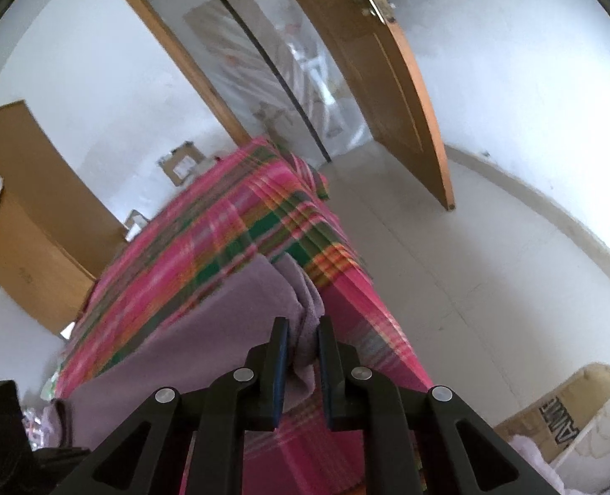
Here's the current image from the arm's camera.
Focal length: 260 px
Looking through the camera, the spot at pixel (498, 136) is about 78.9 cm away.
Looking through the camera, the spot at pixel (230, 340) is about 16.5 cm away.
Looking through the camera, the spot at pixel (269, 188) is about 32.4 cm away.
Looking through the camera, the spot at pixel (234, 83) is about 141.5 cm away.
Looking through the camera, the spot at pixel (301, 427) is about 11.1 cm away.
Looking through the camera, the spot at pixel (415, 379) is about 10.2 cm away.
